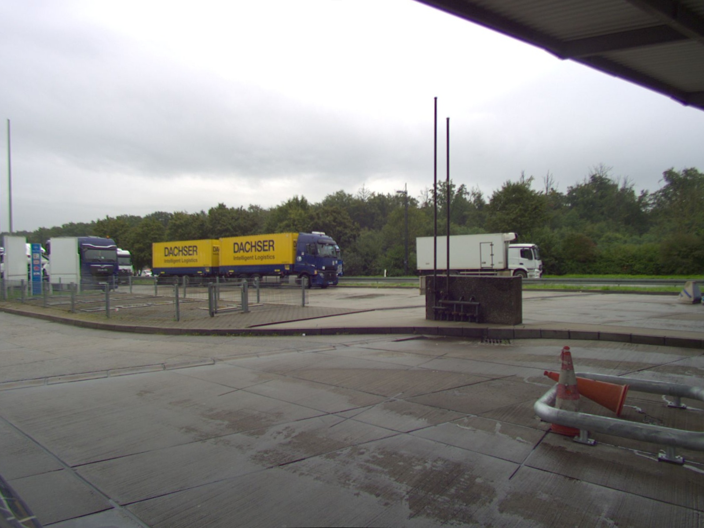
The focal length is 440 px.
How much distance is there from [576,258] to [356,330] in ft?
126

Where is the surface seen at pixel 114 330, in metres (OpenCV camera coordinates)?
(-5.87, 1.59, 10.68)

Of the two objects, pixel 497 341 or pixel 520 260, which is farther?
pixel 520 260

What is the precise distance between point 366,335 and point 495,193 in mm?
40200

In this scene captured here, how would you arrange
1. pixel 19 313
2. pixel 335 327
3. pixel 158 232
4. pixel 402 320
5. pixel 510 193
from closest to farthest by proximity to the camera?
pixel 335 327, pixel 402 320, pixel 19 313, pixel 510 193, pixel 158 232

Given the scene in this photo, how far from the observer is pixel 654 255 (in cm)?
3845

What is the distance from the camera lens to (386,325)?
387 inches

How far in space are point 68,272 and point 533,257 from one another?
31466 millimetres

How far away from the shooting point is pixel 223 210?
64900 millimetres

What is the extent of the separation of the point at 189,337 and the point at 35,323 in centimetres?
666

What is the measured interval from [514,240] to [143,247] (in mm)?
55304

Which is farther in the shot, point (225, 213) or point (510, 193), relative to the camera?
point (225, 213)

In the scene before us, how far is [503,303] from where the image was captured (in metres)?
9.73

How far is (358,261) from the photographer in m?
51.0

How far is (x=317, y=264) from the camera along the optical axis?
30479 millimetres

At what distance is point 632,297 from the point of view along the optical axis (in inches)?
782

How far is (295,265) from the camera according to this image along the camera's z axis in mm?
31391

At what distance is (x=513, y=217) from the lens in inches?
1678

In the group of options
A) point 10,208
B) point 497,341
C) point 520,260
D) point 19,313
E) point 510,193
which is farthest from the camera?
point 510,193

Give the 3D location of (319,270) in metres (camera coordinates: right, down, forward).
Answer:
(-2.25, 0.42, 30.39)

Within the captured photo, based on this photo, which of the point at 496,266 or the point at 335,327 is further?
the point at 496,266

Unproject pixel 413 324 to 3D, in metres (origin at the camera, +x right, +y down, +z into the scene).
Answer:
(1.41, 1.35, 10.10)

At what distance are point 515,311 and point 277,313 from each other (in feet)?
21.7
